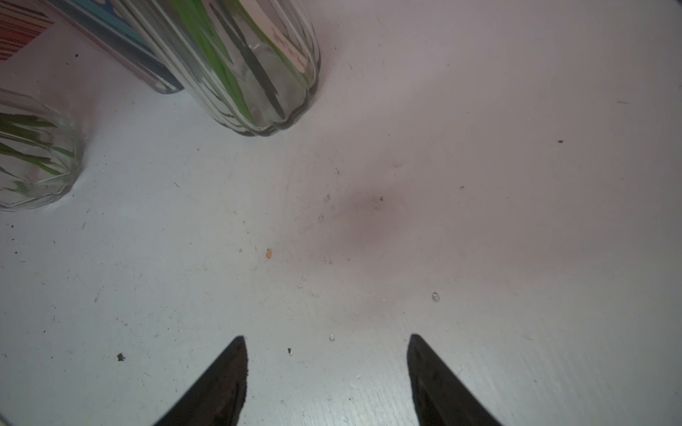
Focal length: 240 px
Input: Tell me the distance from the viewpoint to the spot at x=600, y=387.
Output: roughly 134 mm
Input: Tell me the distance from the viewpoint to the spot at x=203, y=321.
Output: roughly 201 mm
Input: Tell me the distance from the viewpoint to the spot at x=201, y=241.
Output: roughly 212 mm
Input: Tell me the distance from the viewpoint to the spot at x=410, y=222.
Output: roughly 172 mm
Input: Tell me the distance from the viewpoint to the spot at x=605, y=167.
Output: roughly 148 mm
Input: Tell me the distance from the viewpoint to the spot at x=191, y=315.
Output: roughly 205 mm
